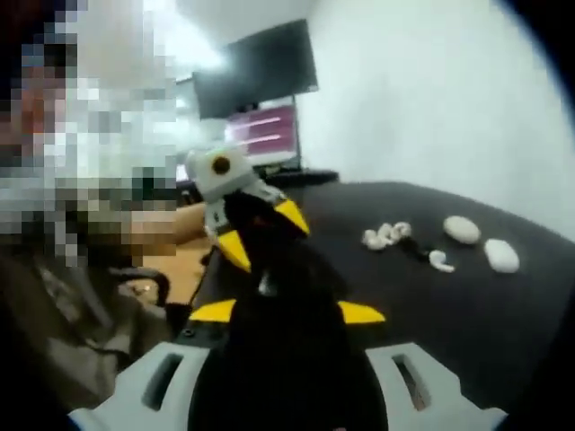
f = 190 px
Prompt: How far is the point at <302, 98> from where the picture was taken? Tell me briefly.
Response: Somewhere near 173.4 centimetres.

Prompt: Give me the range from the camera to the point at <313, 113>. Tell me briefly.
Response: Depth: 157.8 centimetres.

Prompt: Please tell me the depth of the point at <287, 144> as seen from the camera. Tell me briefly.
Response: 73.0 centimetres, roughly.

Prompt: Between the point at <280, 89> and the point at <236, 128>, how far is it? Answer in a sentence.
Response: The distance is about 30.4 centimetres.

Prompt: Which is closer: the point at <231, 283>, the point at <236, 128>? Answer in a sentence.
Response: It looks like the point at <231, 283> is nearer.

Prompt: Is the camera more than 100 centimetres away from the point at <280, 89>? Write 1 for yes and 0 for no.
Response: 0

